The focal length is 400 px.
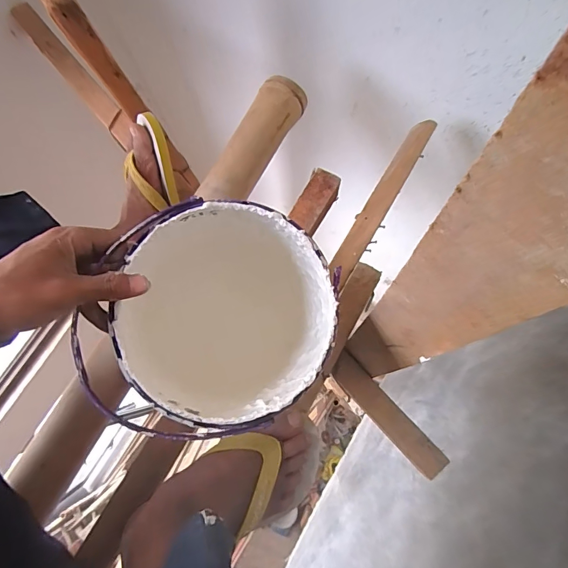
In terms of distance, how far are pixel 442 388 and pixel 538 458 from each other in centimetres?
50.3

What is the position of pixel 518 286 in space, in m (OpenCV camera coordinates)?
(0.094, 0.001, 0.160)

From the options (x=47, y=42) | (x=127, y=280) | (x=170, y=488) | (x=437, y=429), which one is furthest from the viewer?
(x=437, y=429)

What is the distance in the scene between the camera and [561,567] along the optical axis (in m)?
0.482

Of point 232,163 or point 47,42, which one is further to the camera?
point 47,42

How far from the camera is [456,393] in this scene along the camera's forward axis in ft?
3.324

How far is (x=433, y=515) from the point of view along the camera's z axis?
0.822m

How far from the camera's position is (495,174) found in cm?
12.9

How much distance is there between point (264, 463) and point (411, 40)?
0.592 meters

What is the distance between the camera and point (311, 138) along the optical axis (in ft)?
3.025

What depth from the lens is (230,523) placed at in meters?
0.420

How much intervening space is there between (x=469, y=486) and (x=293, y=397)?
606 millimetres

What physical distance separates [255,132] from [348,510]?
4.164ft

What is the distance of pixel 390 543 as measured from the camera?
0.935 m

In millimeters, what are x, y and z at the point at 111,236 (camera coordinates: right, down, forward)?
(-135, -38, 311)

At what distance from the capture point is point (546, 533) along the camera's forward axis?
1.729ft

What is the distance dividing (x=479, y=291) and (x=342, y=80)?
0.664m

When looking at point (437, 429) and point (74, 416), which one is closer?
point (74, 416)

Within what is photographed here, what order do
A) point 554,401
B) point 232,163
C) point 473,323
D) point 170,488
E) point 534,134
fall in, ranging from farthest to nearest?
point 554,401 > point 232,163 > point 170,488 > point 473,323 > point 534,134

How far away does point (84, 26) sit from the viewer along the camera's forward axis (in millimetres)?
468

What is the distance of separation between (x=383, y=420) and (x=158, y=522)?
0.296 metres

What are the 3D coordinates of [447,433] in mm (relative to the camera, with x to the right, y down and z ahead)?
(375, 337, 938)

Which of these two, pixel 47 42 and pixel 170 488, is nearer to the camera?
pixel 170 488
